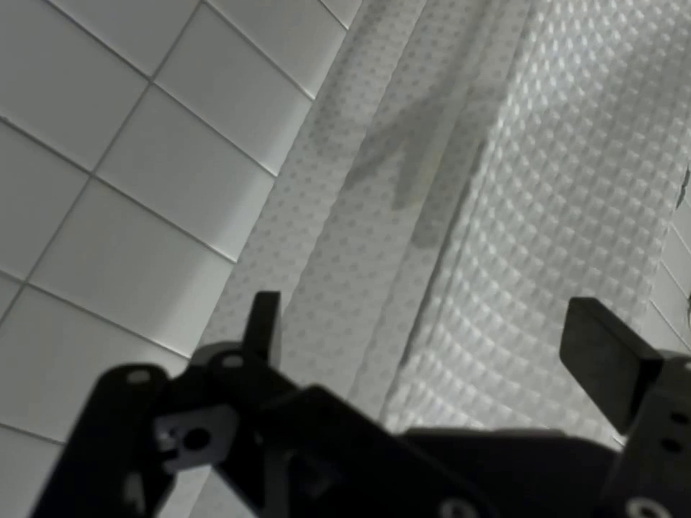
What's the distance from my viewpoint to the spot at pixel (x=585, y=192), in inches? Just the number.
8.7
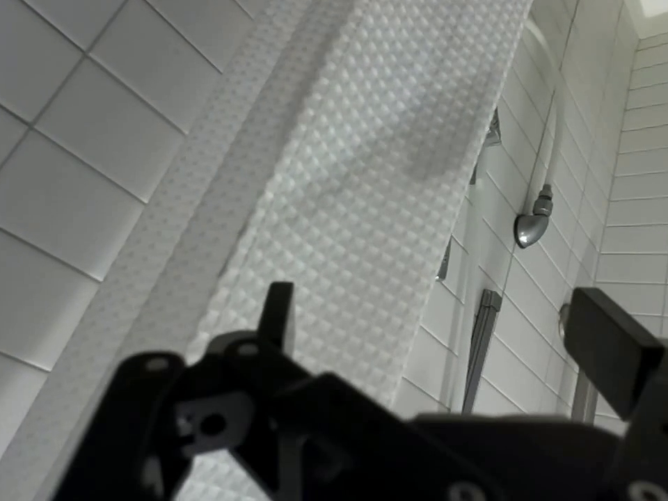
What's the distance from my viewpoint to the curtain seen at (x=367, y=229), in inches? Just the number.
10.2
